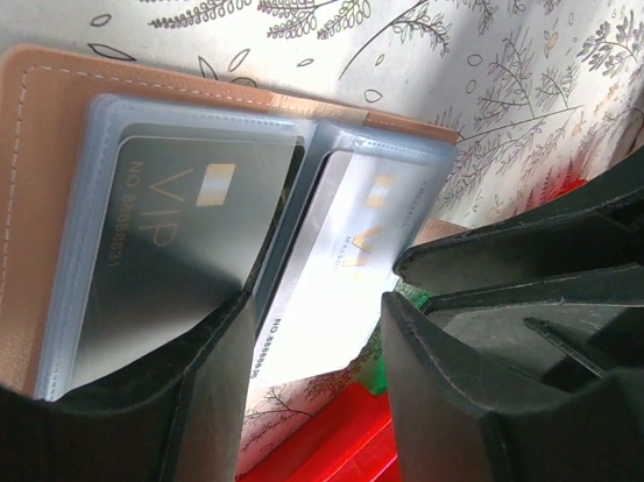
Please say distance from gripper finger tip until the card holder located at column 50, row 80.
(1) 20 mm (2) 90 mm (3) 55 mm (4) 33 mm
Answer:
2
